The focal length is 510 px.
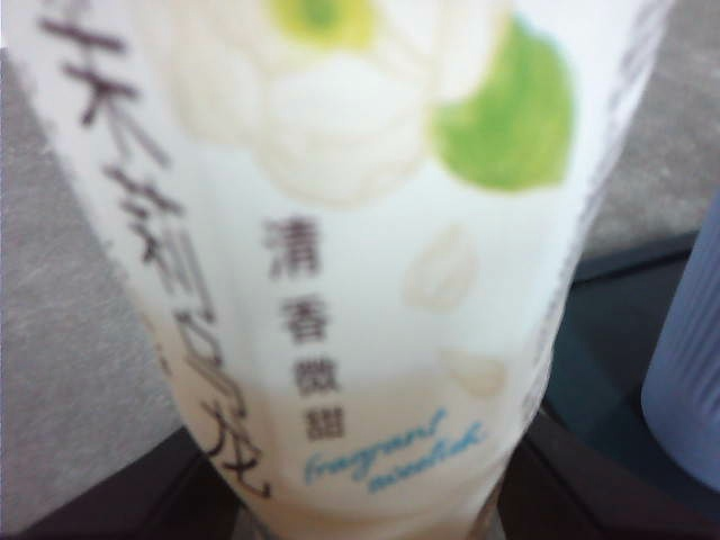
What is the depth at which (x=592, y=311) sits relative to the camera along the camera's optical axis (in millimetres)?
215

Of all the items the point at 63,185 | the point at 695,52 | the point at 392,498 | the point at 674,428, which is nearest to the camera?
the point at 392,498

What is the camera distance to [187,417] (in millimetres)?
64

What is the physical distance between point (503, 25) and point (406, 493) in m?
0.051

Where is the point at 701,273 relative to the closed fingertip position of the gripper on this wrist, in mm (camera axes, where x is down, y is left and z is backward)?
(-29, -86, -10)

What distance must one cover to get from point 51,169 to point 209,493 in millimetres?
292

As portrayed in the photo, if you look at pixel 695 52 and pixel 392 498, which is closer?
pixel 392 498

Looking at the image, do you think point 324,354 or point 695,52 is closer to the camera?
point 324,354

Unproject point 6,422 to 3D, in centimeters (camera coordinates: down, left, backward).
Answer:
(5.6, 13.4, -18.9)

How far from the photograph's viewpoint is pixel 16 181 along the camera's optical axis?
30.2 centimetres

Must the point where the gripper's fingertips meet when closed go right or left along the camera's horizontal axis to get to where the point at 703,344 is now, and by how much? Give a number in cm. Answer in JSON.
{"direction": "right", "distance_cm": 8.8}

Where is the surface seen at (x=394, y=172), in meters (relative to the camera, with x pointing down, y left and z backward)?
(-0.007, -0.002, -0.035)

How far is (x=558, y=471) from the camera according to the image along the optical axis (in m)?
0.080

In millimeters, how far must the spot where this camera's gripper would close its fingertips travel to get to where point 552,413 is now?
90

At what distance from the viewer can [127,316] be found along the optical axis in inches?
8.81

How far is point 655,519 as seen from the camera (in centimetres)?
6.8

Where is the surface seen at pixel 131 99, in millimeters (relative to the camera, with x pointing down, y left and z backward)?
(-11, 15, -33)

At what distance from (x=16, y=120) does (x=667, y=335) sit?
0.413m

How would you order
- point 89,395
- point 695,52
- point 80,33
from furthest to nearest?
point 695,52 > point 89,395 > point 80,33

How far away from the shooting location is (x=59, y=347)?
213mm

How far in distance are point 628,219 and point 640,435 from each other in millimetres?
129

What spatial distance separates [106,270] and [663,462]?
242 millimetres

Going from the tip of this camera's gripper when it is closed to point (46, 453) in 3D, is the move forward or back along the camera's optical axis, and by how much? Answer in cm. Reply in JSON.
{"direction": "forward", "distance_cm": 5.6}

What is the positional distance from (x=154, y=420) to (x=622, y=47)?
0.628 feet

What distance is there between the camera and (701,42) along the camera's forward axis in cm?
42.5

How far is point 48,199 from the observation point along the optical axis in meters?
0.289
